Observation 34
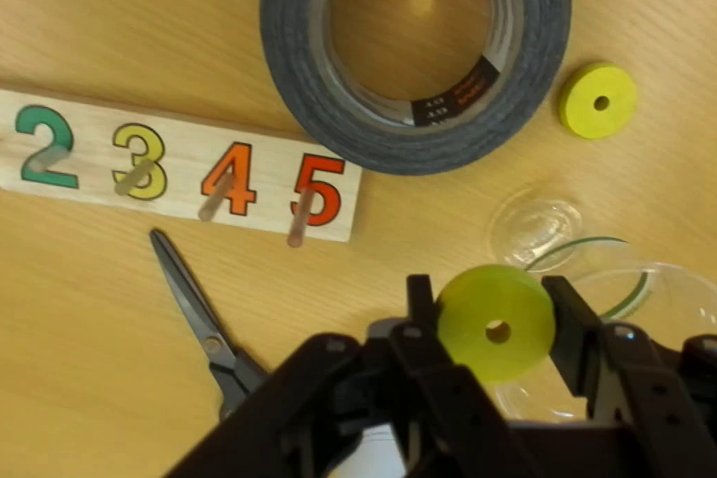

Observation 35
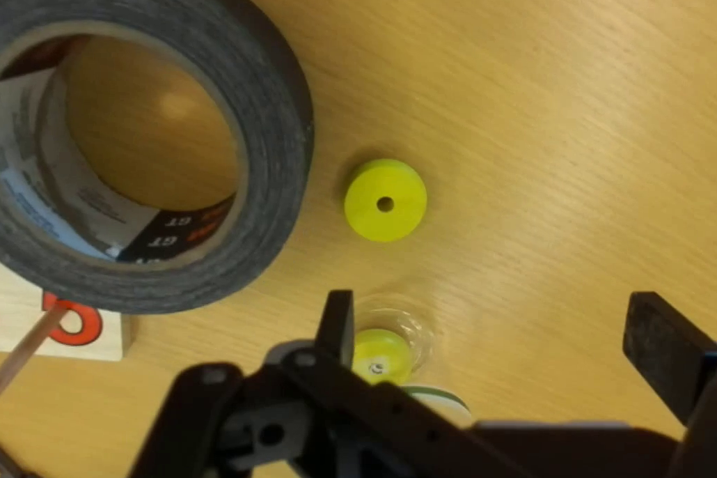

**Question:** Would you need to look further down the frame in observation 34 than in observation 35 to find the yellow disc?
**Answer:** no

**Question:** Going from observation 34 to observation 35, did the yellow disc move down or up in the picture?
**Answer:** down

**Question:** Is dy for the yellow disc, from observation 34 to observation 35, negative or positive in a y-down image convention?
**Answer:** positive

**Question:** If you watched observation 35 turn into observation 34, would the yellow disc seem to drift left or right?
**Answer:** right

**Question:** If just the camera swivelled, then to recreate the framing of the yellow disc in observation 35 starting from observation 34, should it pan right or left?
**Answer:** right

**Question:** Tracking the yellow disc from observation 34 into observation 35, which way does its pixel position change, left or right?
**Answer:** left

